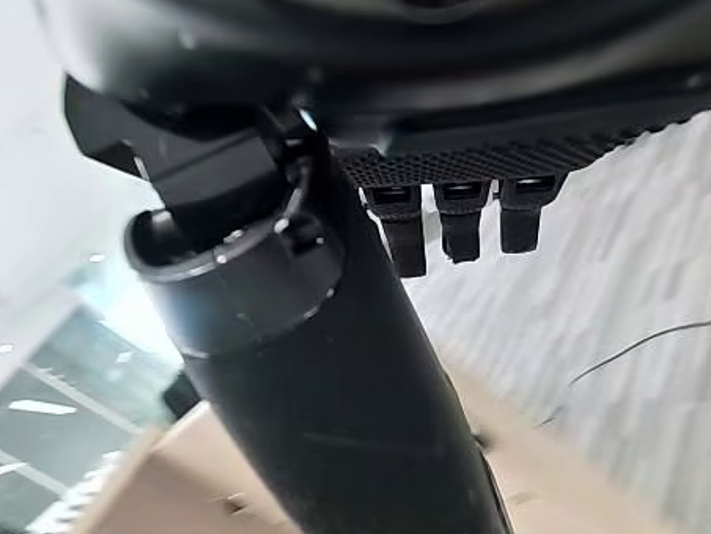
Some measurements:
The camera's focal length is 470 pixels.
What's the distance from my viewpoint to the surface at [359, 530]? -> About 70 mm.
distance camera the surface at [445, 386] -> About 69 mm.
Who is nearer to the camera, the surface at [461, 437] or the surface at [323, 10]? -> The surface at [323, 10].
Of the surface at [99, 498] and the surface at [523, 163], which one is farther from the camera? -> The surface at [99, 498].
Find the depth of the surface at [290, 515]. -> About 72 mm.
What's the 3D distance the surface at [445, 386] to the surface at [359, 530]? -> About 26 mm.
How much distance lies between the surface at [323, 10] and the surface at [523, 163], point to point? -> About 35 mm.
